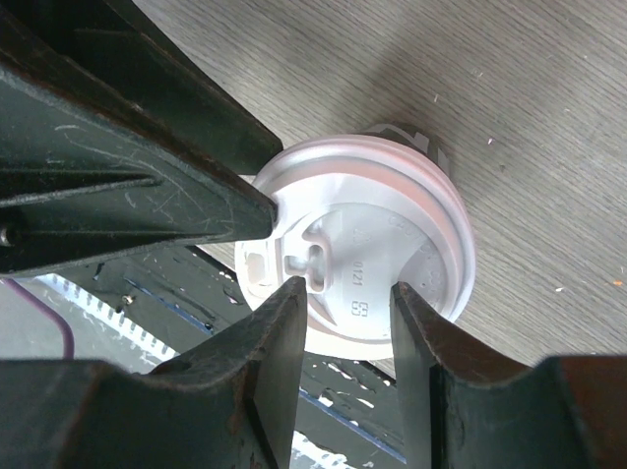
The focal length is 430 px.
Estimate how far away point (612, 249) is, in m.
0.223
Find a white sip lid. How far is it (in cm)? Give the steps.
Pixel: (374, 228)
Endpoints: (235, 247), (474, 247)
Size in pixels = 474 - 235 = 239 px
True size ≈ 8.4 cm
Depth = focal length · true size / size in pixels = 430 · 8.4 / 239 = 15.1 cm
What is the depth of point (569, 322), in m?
0.249
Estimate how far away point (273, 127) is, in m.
0.244
